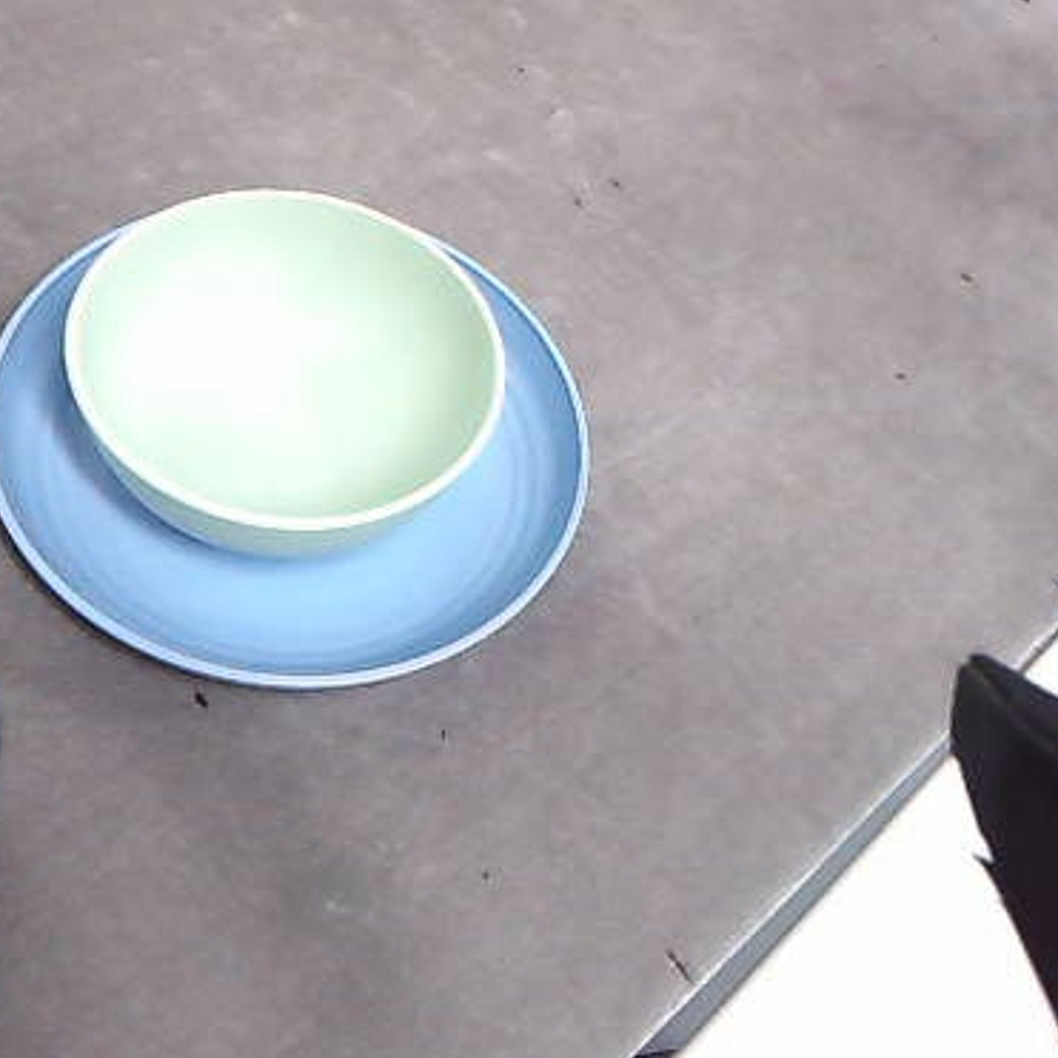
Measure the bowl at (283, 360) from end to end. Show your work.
Actual size ≈ 13.5 cm
Edges: (102, 455), (465, 274)
Size in the image = √((465 − 102)² + (455 − 274)²) = 406 px
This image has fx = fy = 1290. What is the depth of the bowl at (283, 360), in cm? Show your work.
Depth = focal length × actual size / size in the image = 1290 × 13.5 / 406 = 42.9 cm
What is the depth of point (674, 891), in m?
0.38
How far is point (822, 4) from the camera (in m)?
0.70
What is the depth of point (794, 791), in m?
0.41
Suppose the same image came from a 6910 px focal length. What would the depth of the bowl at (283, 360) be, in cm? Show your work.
Depth = focal length × actual size / size in the image = 6910 × 13.5 / 406 = 229.8 cm
